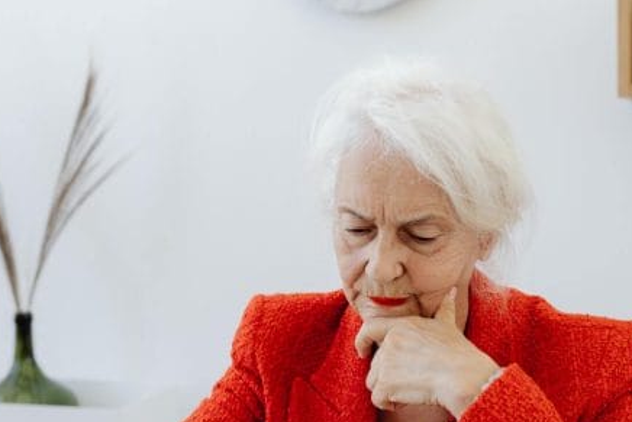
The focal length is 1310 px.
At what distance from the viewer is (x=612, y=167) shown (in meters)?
2.41

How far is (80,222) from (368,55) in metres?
0.72

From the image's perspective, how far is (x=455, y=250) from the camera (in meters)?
1.37

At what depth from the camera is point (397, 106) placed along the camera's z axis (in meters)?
1.35

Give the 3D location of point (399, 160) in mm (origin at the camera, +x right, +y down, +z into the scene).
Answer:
(85, -51, 1332)

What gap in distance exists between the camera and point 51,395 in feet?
8.66

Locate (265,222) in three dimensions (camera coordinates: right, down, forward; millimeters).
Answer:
(-101, 23, 2653)

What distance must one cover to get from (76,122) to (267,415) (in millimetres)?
1374

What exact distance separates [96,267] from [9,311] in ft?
0.78

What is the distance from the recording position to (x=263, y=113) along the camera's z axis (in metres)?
2.64

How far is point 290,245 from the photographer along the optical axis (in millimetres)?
2638

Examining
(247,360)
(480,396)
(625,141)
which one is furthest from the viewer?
(625,141)

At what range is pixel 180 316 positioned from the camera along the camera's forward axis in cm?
273

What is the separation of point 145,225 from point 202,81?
32cm

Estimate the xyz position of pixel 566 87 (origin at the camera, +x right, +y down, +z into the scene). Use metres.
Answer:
(0.46, -0.23, 2.43)

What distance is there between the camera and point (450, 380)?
1.27m

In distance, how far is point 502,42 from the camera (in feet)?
8.09

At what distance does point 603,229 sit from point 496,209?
113 cm

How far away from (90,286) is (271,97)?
574mm

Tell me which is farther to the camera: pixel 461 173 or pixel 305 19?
pixel 305 19

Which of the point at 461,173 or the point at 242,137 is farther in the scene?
the point at 242,137

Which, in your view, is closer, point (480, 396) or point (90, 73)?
point (480, 396)

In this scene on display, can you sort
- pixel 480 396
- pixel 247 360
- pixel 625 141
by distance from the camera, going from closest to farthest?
pixel 480 396 → pixel 247 360 → pixel 625 141
